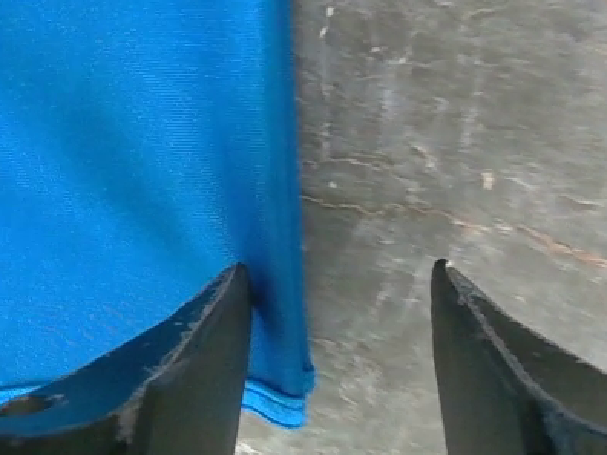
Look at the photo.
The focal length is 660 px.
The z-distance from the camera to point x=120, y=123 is 0.15 m.
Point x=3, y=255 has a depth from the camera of 0.16 m.
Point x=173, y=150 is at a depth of 0.15 m.
